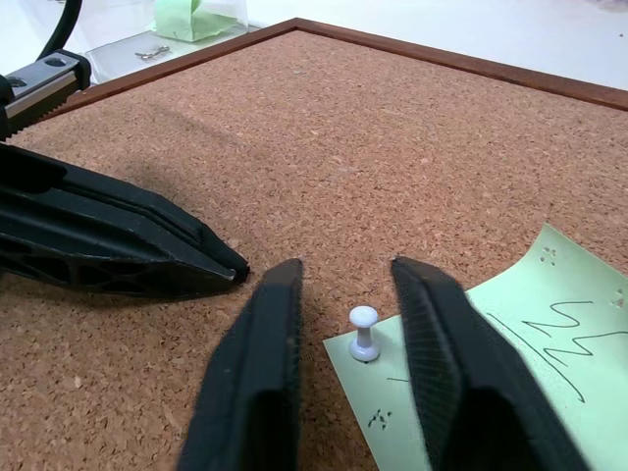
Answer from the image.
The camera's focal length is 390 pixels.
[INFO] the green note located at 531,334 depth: 9.8 cm.
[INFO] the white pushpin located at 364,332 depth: 9.3 cm.
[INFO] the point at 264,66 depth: 24.8 cm.
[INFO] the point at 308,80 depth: 22.6 cm.
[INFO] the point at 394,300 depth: 11.0 cm.
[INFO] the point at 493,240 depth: 12.5 cm.
